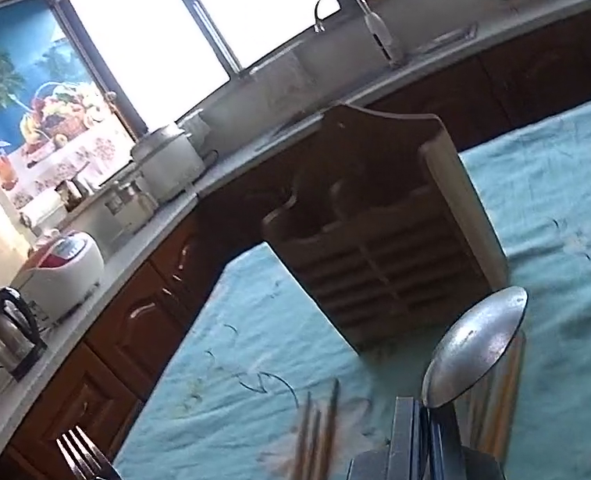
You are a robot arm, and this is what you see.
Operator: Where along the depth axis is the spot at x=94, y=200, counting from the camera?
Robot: 1.97 meters
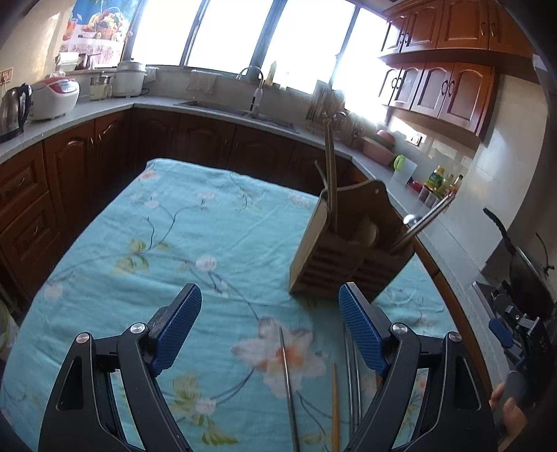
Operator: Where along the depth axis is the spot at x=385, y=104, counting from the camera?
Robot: 1.28 meters
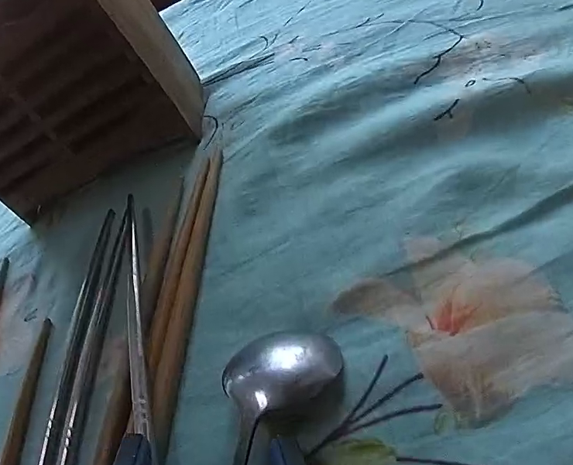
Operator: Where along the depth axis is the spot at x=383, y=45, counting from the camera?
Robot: 0.25 meters
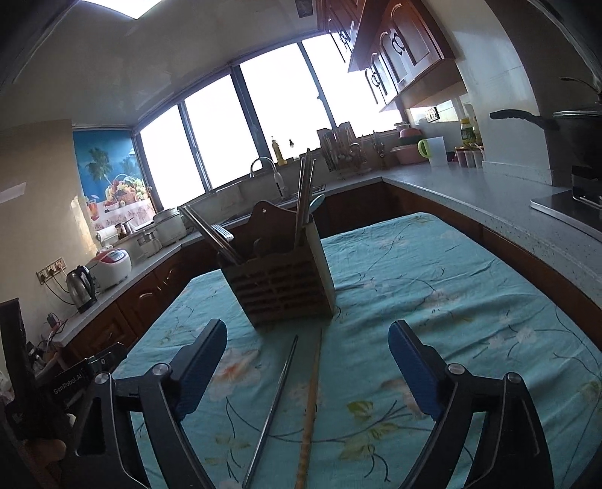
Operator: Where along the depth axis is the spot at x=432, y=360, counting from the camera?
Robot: 0.07 meters
